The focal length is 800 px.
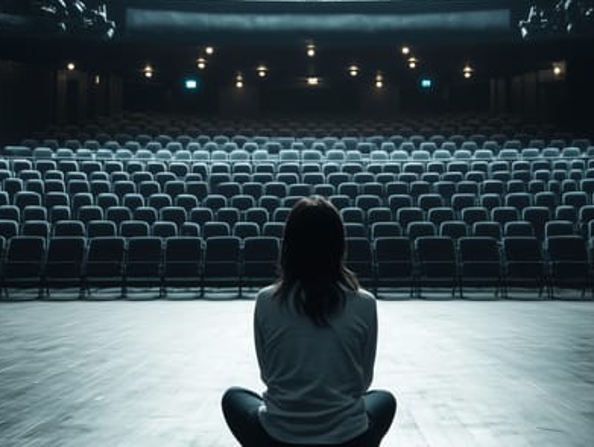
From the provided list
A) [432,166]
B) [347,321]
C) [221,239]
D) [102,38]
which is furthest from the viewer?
[102,38]

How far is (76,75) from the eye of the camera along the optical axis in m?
20.0

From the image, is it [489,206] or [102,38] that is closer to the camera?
[489,206]

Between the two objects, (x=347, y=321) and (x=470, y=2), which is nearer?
(x=347, y=321)

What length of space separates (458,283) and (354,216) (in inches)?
63.9

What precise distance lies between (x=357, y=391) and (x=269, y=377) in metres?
0.25

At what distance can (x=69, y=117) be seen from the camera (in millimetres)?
19856

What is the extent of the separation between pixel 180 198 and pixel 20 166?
11.4ft

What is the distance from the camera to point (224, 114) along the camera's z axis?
2227 cm

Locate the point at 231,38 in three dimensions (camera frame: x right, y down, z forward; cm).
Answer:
(-148, -417, 1792)

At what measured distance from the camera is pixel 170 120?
67.8 feet

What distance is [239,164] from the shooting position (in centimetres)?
1271

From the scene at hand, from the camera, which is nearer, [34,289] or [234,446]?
[234,446]

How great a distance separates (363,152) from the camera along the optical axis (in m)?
14.8

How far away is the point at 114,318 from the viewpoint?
7.17 metres

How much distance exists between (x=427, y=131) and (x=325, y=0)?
374 centimetres

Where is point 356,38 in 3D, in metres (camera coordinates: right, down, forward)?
(1.34, -4.17, 17.87)

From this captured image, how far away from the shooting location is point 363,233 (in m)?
9.79

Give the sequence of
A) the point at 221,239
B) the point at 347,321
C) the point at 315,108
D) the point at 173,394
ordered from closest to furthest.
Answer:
the point at 347,321
the point at 173,394
the point at 221,239
the point at 315,108

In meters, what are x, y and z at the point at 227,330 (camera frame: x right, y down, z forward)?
(-0.54, 0.82, 6.21)

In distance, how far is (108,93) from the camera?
830 inches

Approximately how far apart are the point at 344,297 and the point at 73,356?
3.19 metres

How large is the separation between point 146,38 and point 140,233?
9.14 m
